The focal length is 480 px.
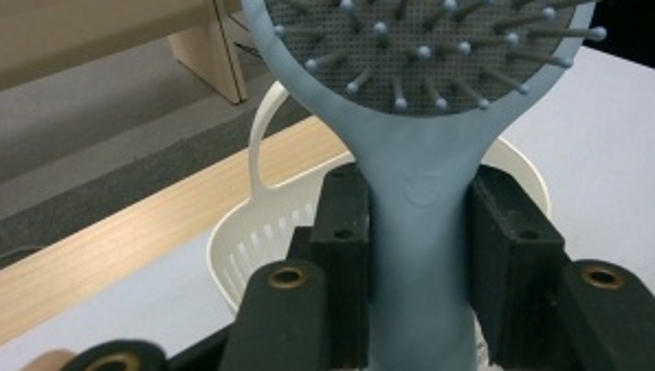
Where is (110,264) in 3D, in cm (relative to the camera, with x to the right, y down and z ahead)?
(-16.8, 6.2, 39.2)

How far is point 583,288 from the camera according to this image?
65mm

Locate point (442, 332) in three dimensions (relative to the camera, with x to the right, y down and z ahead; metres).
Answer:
(0.023, 0.029, 0.092)

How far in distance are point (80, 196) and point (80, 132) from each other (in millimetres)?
403

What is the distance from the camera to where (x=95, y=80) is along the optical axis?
7.209 feet

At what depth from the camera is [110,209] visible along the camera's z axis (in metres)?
1.521

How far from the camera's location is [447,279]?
91mm

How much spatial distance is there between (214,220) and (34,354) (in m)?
0.150

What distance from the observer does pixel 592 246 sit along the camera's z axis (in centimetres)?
31.8

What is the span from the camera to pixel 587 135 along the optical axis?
1.340 ft

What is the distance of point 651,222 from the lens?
1.075 ft

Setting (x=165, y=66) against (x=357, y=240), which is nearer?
(x=357, y=240)

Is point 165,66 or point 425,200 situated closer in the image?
point 425,200

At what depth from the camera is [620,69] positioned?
0.488 metres

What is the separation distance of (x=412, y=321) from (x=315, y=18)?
6.0 centimetres

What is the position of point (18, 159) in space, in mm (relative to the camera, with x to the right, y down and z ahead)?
(-1083, -95, 1780)

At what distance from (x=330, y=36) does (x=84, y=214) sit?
161.0cm

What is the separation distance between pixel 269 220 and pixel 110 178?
5.065 feet

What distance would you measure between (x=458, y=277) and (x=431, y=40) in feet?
0.149

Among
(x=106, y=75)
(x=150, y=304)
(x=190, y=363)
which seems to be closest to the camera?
(x=190, y=363)

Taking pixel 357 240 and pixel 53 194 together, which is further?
pixel 53 194

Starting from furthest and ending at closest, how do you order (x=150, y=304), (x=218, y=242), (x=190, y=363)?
(x=150, y=304), (x=218, y=242), (x=190, y=363)

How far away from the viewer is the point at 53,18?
56.20 inches
